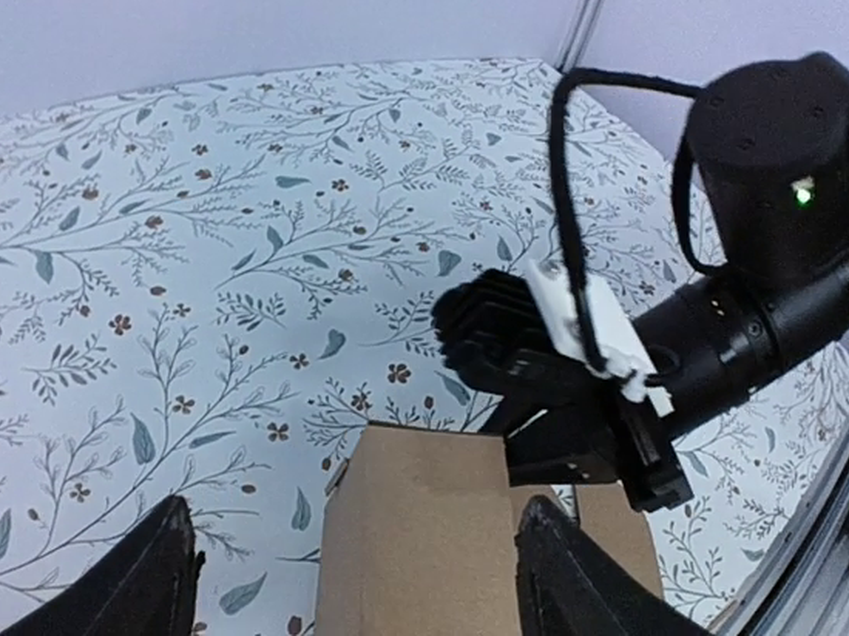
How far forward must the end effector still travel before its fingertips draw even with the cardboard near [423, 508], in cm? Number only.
6.2

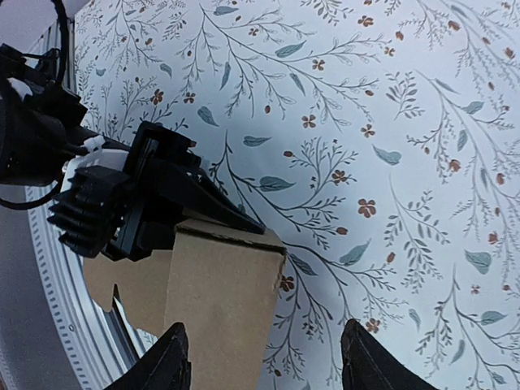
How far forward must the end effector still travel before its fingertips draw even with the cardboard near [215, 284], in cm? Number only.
4.6

